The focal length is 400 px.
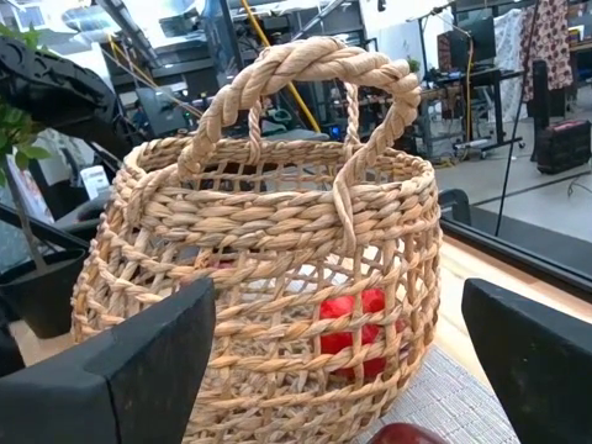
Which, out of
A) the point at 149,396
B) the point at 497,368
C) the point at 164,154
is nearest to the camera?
the point at 149,396

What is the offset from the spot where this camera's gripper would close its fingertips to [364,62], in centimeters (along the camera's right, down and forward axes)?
(0.5, -6.4, 0.1)

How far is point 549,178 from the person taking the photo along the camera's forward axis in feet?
11.444

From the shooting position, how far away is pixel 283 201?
0.178 metres

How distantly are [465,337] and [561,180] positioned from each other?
12.079ft

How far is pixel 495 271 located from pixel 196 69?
4.948m

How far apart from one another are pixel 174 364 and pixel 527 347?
72mm

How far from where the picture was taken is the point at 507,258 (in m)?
0.488

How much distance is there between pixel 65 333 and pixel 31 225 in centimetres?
18.7

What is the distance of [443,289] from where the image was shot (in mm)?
465

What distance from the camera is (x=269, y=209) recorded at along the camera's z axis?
0.177 m

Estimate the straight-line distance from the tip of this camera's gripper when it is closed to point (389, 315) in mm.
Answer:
103

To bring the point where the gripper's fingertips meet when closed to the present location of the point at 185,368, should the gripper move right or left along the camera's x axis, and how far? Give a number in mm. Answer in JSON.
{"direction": "left", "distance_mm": 37}

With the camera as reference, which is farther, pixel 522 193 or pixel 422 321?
pixel 522 193

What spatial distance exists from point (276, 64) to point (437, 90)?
502.3cm

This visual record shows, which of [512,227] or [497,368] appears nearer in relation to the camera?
[497,368]

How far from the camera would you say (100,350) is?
0.066 meters

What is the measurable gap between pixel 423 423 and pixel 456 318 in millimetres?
143

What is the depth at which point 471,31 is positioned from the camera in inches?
169.44

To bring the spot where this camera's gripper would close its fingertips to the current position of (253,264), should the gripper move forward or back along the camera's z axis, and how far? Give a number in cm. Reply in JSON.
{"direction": "forward", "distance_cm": 7.1}

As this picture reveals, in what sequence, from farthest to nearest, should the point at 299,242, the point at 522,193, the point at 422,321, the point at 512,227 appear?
the point at 522,193 → the point at 512,227 → the point at 422,321 → the point at 299,242

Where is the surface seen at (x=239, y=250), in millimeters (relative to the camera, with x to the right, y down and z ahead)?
(-25, 13, 181)

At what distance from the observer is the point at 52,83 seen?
43.3 centimetres

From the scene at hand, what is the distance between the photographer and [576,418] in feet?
0.223

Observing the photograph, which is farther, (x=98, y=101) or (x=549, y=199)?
(x=549, y=199)

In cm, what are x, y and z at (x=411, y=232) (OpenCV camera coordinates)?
(6.0, 0.5, 20.5)

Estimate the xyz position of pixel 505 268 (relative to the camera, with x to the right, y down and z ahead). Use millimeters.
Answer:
(254, 56, 476)
